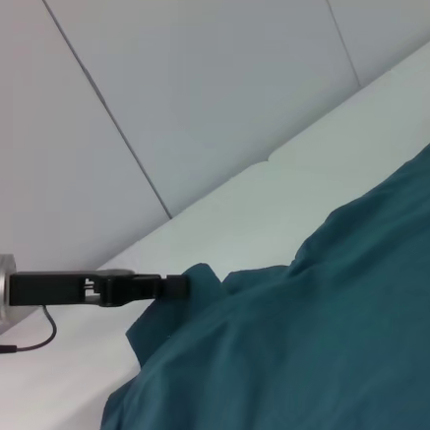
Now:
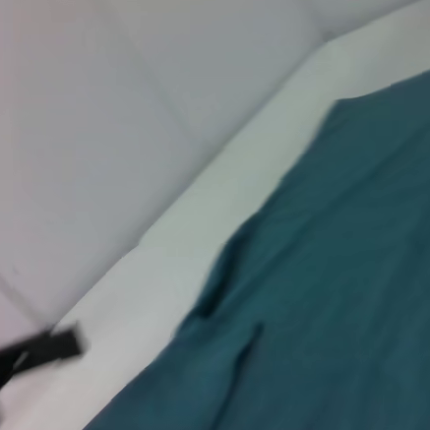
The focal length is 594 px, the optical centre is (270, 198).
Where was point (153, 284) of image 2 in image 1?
[280, 205]
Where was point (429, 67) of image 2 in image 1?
out of view
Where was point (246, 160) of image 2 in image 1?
[399, 99]
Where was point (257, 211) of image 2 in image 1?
[414, 158]
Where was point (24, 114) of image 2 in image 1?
[188, 0]
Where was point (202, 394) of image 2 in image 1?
[330, 336]
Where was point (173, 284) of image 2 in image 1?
[303, 211]
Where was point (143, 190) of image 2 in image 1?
[282, 105]
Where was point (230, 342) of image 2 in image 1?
[367, 291]
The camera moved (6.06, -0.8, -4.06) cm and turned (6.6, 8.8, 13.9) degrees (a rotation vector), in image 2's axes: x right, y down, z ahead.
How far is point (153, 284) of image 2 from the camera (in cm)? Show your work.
In image 1: (280, 205)
Lens distortion: small
Without the rotation = (280, 205) rotated by (-6.6, -8.8, -13.9) degrees = (199, 282)
Shift in x = 199 - 153 = 46 px
Pixels from centre = 199 - 270 = -71 px
Depth = (focal length * move right - pixels from centre * move ahead) / shift = (594 * 6.06 - (-71) * (-4.06)) / 46 = (3599.64 - 288.26) / 46 = 3311.38 / 46 = 72.0 cm
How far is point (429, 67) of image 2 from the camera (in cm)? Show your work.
In image 1: out of view, so can't triangulate
Depth by eye: about 74.9 cm
